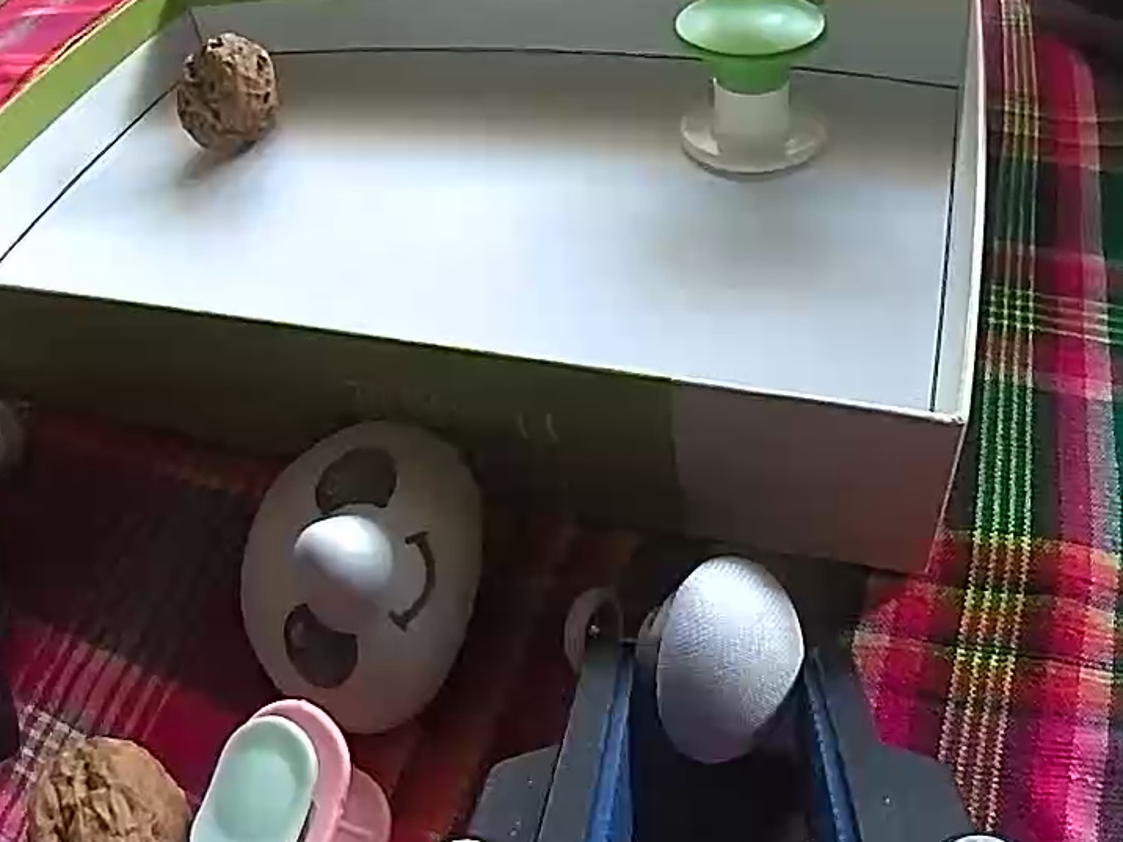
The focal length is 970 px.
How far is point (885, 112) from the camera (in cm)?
22.4
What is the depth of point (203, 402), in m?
0.15
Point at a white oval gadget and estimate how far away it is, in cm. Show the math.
Position in the image: (717, 654)
Opposite edges: (662, 724), (784, 591)
Size in the image = √((784 - 662)² + (724 - 591)²) = 180 px
Actual size ≈ 2.2 cm
Distance from the camera = focal length · actual size / size in the image = 970 · 2.2 / 180 = 11.9 cm
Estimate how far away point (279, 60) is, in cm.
26.4
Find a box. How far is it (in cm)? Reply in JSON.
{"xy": [474, 235], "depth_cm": 20.1}
